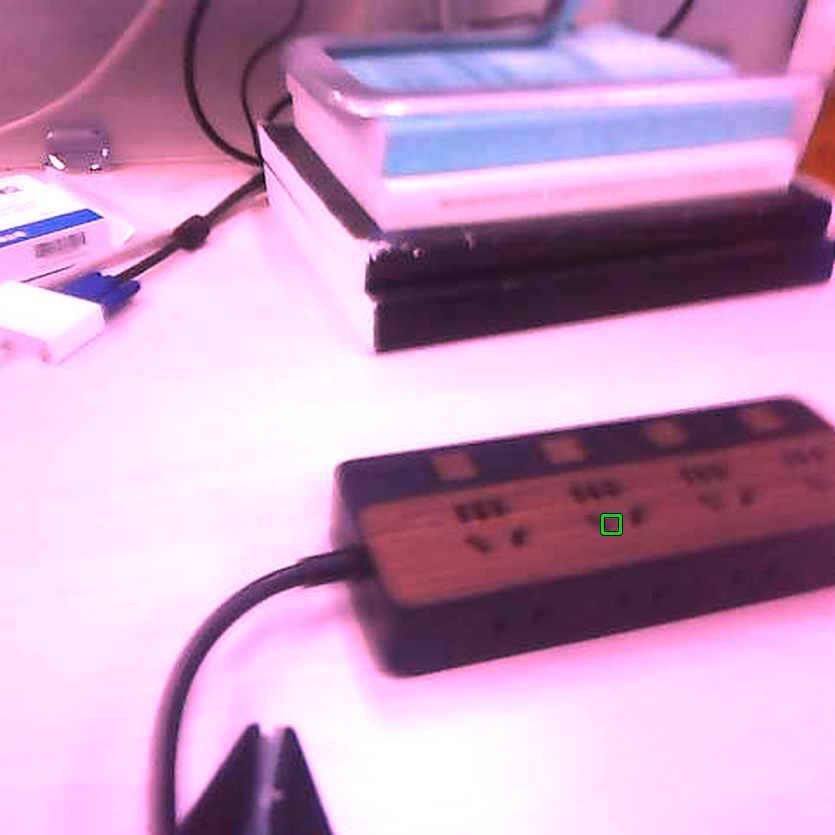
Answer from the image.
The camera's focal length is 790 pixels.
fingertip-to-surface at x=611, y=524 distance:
18.1 centimetres
